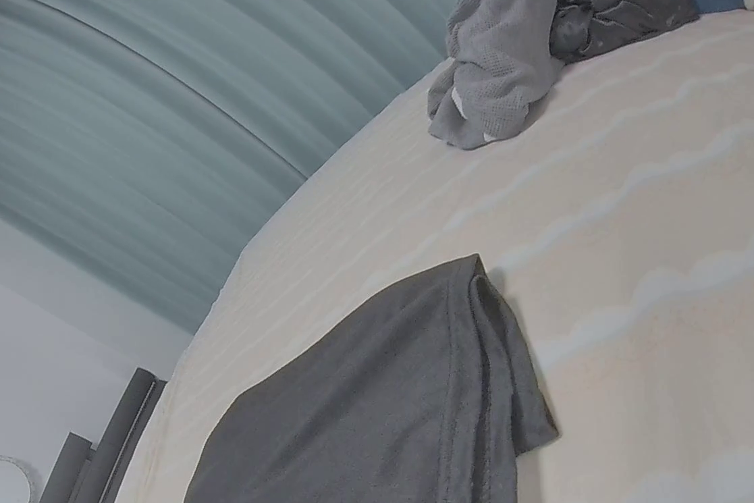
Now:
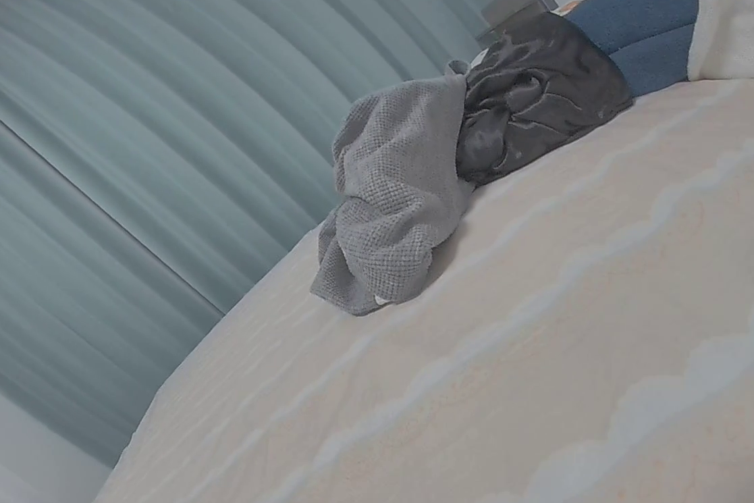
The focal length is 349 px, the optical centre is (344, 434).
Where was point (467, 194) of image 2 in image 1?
[558, 68]
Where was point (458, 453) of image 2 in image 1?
[542, 203]
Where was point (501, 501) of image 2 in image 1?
[564, 217]
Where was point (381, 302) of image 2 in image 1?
[488, 139]
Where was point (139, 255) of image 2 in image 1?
[219, 122]
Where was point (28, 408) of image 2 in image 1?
[109, 279]
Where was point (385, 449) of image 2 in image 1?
[496, 211]
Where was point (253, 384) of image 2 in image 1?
[372, 207]
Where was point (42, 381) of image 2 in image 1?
[122, 252]
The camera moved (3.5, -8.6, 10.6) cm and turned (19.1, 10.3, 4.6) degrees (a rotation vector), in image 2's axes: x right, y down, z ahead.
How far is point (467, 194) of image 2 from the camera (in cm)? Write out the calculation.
Match in image 1: (558, 68)
Lens distortion: too large to triangulate
Depth ≈ 25.3 cm
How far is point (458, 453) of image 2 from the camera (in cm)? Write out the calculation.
Match in image 1: (542, 203)
Lens distortion: too large to triangulate
Depth ≈ 11.9 cm
